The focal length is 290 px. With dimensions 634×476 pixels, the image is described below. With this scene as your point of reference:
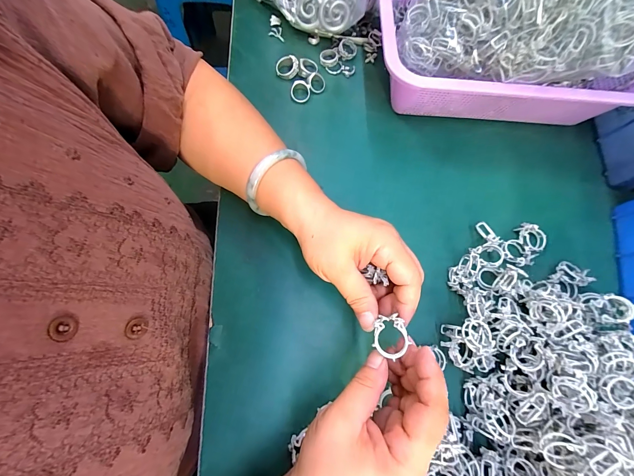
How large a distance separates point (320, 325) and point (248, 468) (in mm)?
133

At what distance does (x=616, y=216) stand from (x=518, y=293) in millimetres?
178

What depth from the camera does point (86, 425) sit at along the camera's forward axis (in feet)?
0.486

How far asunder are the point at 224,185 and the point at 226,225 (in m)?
0.042

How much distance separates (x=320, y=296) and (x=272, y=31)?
34.2cm

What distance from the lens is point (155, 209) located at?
207 mm

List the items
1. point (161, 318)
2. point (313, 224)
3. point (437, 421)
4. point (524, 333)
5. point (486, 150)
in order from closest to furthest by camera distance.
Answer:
point (437, 421) → point (161, 318) → point (313, 224) → point (524, 333) → point (486, 150)

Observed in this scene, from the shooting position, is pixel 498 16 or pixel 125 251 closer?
pixel 125 251

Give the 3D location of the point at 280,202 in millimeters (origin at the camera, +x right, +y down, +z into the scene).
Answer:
(-30, -29, 242)

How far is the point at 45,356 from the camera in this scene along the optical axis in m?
0.143

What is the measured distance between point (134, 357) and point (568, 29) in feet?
1.455

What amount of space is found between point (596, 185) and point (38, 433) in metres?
0.549

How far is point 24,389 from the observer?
0.133 meters

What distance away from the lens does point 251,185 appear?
0.253m

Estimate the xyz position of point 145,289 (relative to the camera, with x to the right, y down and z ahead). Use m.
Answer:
(-0.112, 0.033, 0.188)

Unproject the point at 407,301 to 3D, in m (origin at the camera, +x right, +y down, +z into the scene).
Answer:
(0.067, 0.047, 0.213)

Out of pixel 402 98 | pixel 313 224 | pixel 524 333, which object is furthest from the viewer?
pixel 402 98

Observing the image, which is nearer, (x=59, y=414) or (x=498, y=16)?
(x=59, y=414)

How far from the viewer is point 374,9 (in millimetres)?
393

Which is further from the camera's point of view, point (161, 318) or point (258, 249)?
point (258, 249)

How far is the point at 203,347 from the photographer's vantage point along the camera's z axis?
0.279 metres

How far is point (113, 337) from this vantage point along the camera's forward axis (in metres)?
0.170

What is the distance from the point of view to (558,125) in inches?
14.65
